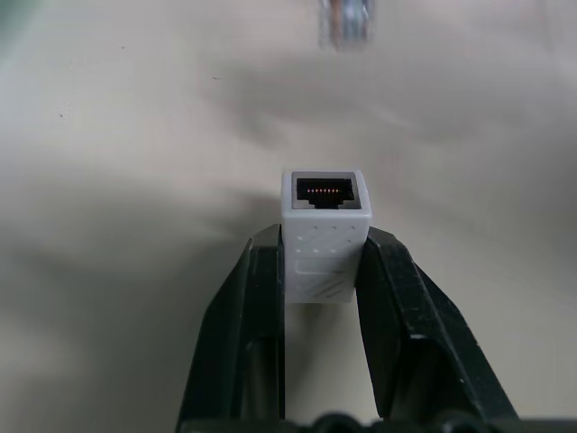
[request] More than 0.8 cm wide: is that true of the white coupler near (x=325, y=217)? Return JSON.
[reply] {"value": true}
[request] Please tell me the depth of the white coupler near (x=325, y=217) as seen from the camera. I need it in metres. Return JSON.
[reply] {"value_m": 0.081}
